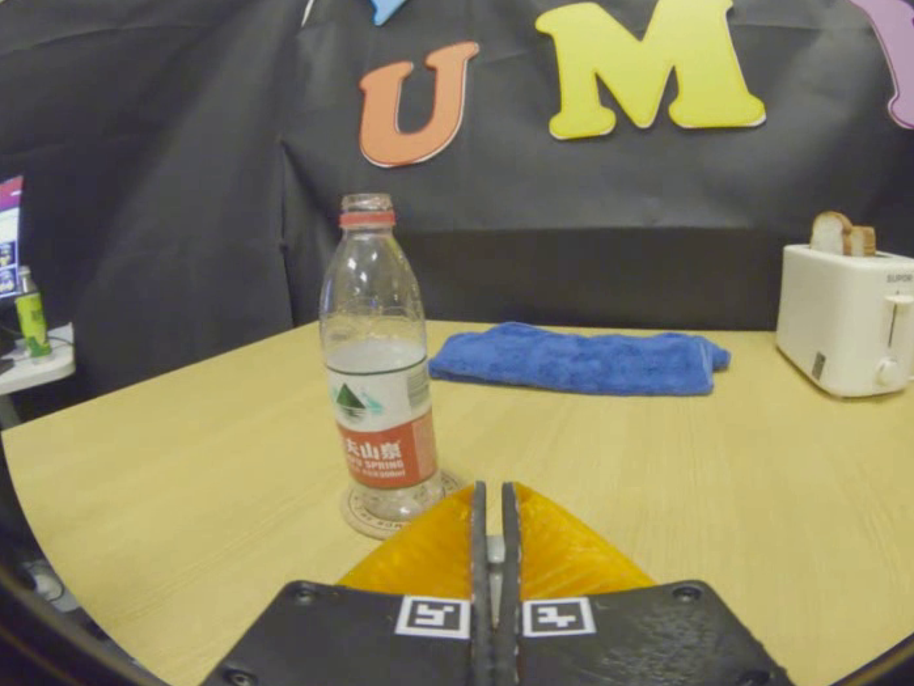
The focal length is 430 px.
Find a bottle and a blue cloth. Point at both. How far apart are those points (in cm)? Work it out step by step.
Bottle: at (369, 292), depth ≈ 21.5 cm
Blue cloth: at (614, 364), depth ≈ 49.9 cm
Difference across the image ≈ 22.4 cm
Depth difference = 49.9 - 21.5 = 28.4 cm
Total distance = sqrt(difference across the image^2 + depth difference^2) = sqrt(22.4^2 + 28.4^2) = 36.2 cm
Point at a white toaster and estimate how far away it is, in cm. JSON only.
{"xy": [853, 299], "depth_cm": 30.5}
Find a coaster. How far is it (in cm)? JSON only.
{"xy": [375, 528], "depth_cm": 24.3}
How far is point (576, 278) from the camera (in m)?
0.70
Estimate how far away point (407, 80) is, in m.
0.77
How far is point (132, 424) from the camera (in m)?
0.40
